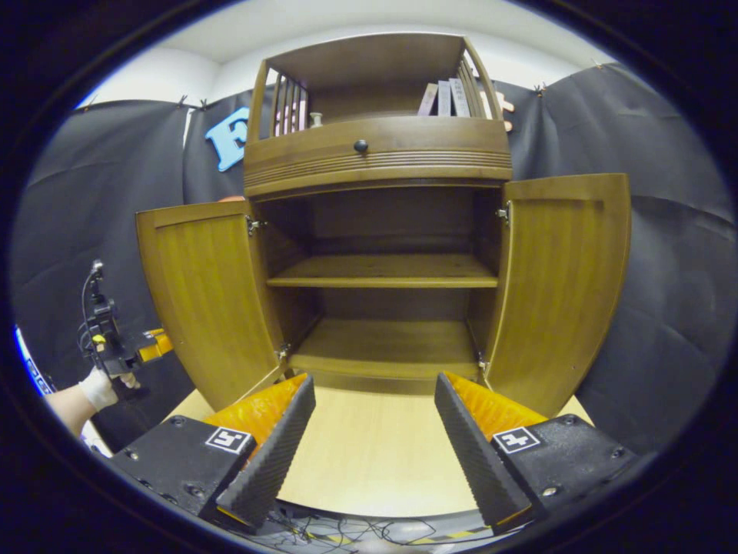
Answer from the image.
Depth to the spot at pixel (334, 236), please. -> Its depth is about 85.9 centimeters.
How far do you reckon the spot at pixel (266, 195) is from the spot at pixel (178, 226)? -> About 20.6 centimeters.
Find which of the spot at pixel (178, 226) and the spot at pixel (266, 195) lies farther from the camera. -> Looks like the spot at pixel (266, 195).
